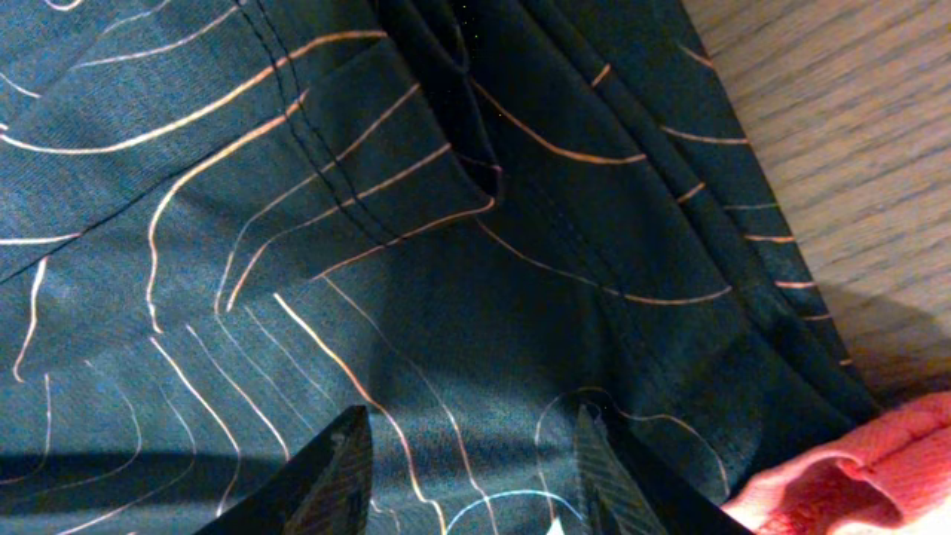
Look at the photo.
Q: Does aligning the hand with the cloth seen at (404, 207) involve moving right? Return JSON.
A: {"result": false}
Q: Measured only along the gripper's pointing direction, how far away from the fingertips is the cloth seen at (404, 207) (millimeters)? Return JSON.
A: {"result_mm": 14}
